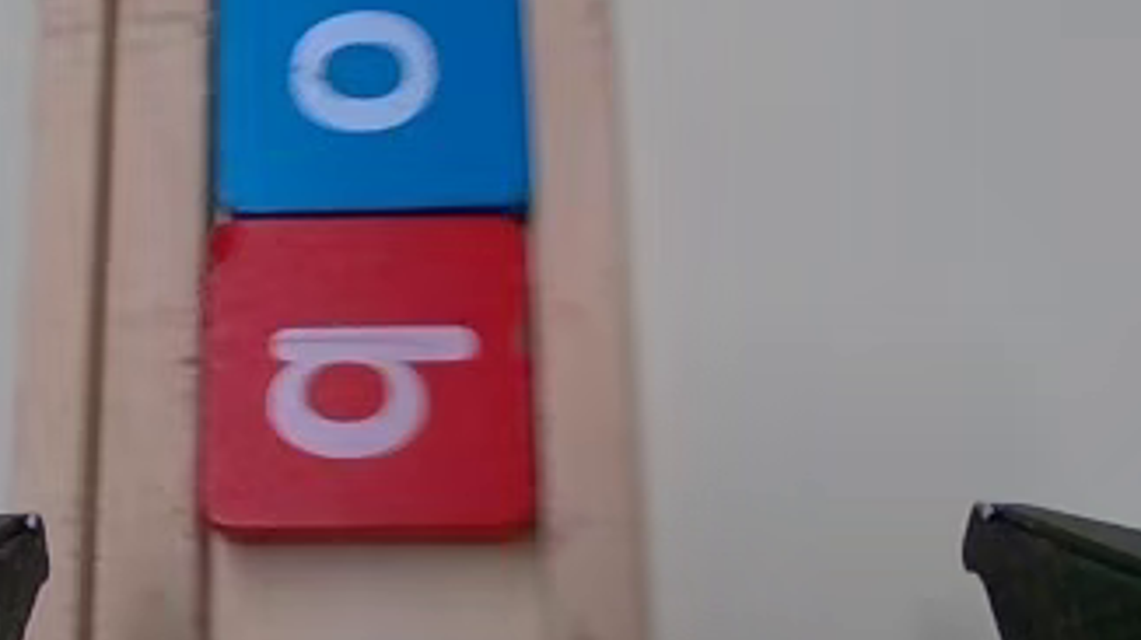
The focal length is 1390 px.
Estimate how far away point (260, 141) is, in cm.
15.5
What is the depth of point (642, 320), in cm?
16.6
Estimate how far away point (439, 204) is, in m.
0.152
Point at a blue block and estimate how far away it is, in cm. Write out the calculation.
Pixel: (369, 47)
Edge pixels: (218, 74), (522, 70)
Apparent size = sqrt((522 - 218)^2 + (74 - 70)^2) = 304 px
True size: about 3.5 cm
Depth = focal length * true size / apparent size = 1390 * 3.5 / 304 = 16.0 cm
